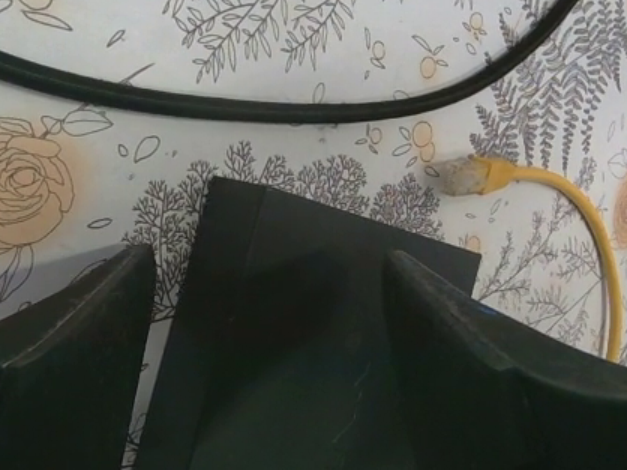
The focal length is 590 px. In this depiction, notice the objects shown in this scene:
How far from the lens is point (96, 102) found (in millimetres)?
135

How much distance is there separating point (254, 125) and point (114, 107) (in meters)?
0.04

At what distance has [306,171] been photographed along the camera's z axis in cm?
18.3

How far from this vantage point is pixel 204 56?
15.2 cm

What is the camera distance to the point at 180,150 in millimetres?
153

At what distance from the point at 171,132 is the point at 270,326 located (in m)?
0.06

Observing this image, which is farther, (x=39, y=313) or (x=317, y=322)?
(x=317, y=322)

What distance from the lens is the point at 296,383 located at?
16.1 cm

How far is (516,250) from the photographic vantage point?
27.4 centimetres

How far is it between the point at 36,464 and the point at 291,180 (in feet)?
0.38

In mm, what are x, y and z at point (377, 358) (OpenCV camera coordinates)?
(19, 37, 182)

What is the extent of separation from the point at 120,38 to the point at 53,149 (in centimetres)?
3.1

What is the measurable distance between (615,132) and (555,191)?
66 mm

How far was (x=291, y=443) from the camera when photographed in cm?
16.4

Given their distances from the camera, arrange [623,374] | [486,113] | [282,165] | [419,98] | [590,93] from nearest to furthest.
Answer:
[623,374]
[282,165]
[419,98]
[486,113]
[590,93]

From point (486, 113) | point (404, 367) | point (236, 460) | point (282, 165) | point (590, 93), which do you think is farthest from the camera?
point (590, 93)

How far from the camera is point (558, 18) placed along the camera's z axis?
253 mm

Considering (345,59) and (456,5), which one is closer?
(345,59)

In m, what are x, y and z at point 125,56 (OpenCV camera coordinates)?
(-0.046, -0.044, 0.138)

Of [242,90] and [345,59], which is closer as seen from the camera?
[242,90]

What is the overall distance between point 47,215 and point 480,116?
172 mm

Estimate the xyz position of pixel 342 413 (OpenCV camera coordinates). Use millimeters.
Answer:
(8, 51, 175)

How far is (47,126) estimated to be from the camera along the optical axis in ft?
0.42
